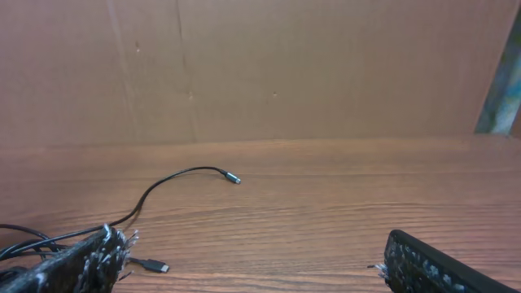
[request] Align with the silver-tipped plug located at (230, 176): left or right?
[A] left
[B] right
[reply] A
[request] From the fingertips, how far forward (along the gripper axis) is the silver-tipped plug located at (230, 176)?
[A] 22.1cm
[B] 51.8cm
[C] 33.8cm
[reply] C
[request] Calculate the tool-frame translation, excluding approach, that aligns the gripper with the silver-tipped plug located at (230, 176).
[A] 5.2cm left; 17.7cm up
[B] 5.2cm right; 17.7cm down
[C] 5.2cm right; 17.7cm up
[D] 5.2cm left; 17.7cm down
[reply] D
